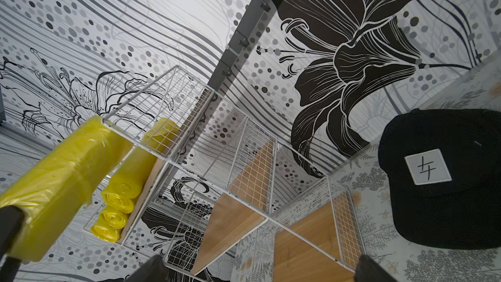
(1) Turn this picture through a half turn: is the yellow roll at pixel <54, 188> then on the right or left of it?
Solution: right
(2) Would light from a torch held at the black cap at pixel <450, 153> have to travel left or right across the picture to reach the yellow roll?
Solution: left
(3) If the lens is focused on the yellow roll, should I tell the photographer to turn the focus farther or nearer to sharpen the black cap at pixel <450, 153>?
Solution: farther
